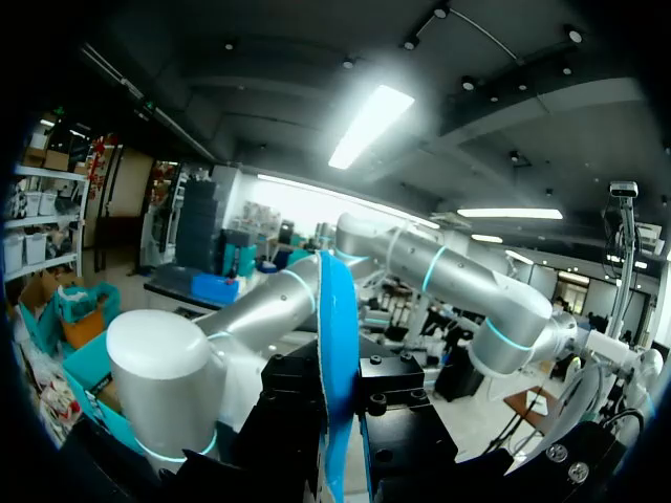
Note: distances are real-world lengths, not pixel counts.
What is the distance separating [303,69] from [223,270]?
2.282 metres

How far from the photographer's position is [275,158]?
15.179ft

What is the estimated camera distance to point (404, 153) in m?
2.925

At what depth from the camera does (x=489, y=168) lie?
8.052 ft

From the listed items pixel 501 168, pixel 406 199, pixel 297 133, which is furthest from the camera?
pixel 406 199

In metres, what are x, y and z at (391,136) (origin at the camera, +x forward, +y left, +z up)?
(2.823, -0.719, 1.756)

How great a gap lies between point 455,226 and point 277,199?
4412 mm

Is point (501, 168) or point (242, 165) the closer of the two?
point (501, 168)

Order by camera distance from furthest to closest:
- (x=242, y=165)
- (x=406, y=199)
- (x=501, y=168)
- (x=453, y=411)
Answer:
(x=406, y=199)
(x=242, y=165)
(x=501, y=168)
(x=453, y=411)

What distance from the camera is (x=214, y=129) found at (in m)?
3.222

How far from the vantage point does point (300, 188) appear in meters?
4.921

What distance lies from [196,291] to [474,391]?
109.21 inches

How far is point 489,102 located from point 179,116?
4.171 meters

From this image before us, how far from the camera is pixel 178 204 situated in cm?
317.3

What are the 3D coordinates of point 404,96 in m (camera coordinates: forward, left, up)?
(1.289, -0.464, 1.201)

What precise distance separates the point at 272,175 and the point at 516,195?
496.7 centimetres

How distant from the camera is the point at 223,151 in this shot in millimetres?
3877

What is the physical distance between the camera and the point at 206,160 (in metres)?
4.103

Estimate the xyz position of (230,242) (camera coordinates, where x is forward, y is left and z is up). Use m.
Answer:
(1.744, 0.966, 0.131)

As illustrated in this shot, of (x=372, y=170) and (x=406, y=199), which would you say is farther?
(x=406, y=199)

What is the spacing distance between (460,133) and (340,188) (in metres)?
3.333

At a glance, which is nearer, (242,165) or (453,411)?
(453,411)

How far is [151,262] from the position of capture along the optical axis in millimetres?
2960
